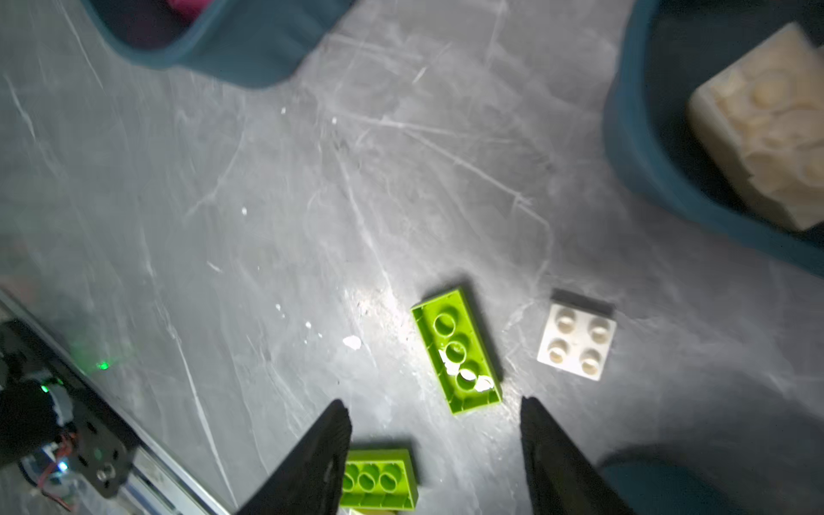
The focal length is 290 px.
If the white square brick at (576, 341) were shoved to the left across the picture, would it head toward the middle or the edge?
The middle.
To centre the white square brick at (576, 341) in view, should the wrist camera pan right or left?
Right.
